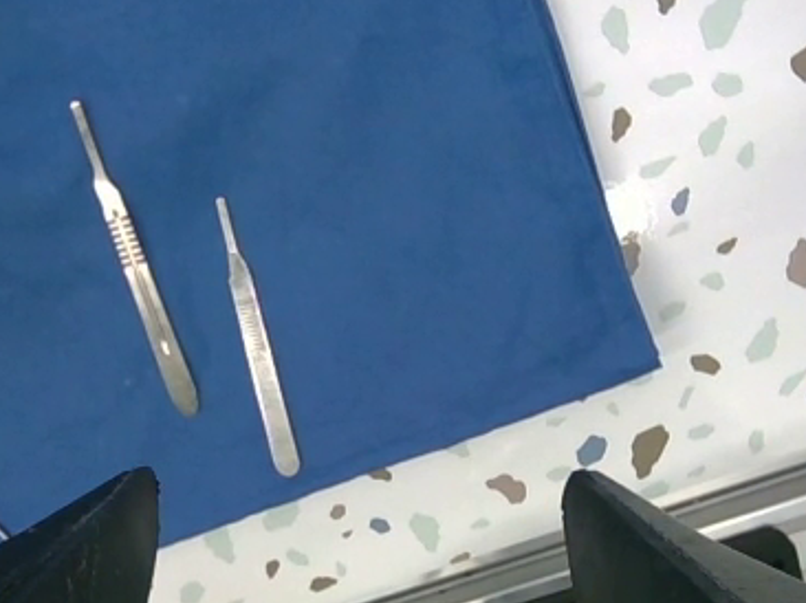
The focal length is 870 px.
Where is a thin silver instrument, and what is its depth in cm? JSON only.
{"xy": [177, 375], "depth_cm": 37.4}
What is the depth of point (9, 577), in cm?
9.5
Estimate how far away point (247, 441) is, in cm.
38.5
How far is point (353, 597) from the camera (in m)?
0.421
